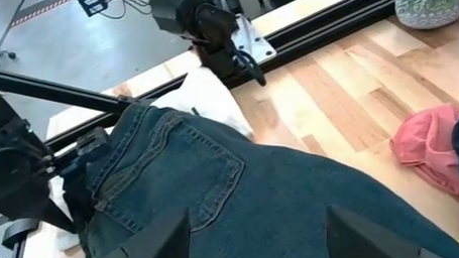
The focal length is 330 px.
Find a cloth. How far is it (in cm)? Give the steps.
Pixel: (420, 143)
Edges: (429, 109), (431, 184)
Size in the image = √((431 − 429)² + (184 − 109)²) = 75 px
Real size ≈ 7.5 cm
Distance = focal length × real size ÷ size in the image = 330 × 7.5 ÷ 75 = 33.0 cm
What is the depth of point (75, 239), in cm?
42.2
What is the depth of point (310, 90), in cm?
46.2
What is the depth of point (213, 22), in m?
0.44
